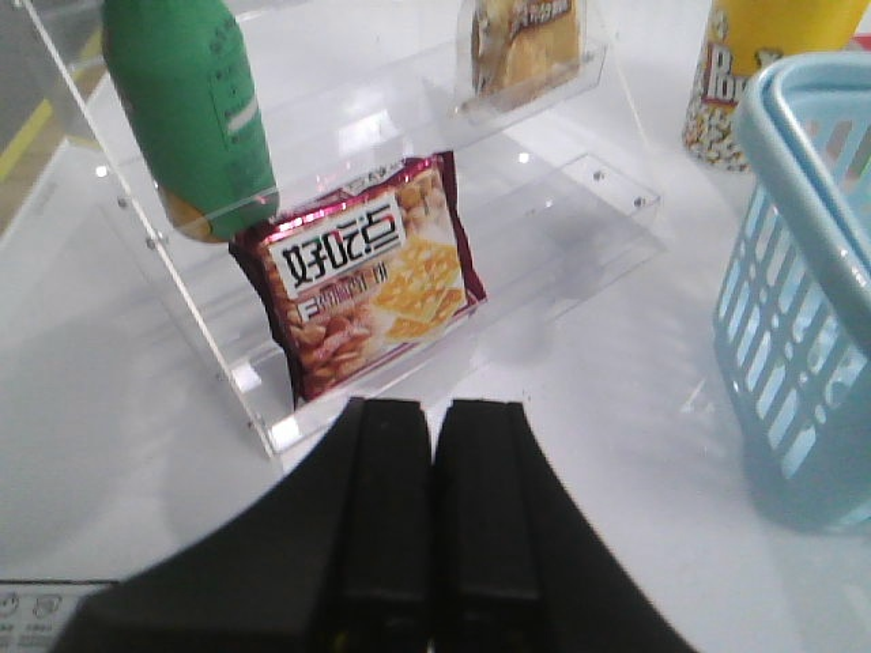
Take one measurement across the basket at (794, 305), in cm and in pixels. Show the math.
Real size ~ 25.4 cm
Edges: (792, 57), (792, 524)
Size in pixels = 524 - 57 = 467 px
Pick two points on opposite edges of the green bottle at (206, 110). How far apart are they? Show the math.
Real size ~ 6.2 cm
Edges: (132, 128), (255, 99)
Size in pixels = sqrt((255 - 132)**2 + (128 - 99)**2) = 126 px
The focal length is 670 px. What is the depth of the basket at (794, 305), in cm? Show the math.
Depth = focal length * real size / size in pixels = 670 * 25.4 / 467 = 36.4 cm
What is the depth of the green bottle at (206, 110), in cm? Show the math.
Depth = focal length * real size / size in pixels = 670 * 6.2 / 126 = 33.0 cm
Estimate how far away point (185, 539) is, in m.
0.372
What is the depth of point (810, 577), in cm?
35.8
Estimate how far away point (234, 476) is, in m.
0.398
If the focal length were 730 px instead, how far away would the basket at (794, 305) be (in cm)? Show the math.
Depth = focal length * real size / size in pixels = 730 * 25.4 / 467 = 39.7 cm
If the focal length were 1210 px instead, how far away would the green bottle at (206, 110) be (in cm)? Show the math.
Depth = focal length * real size / size in pixels = 1210 * 6.2 / 126 = 59.5 cm
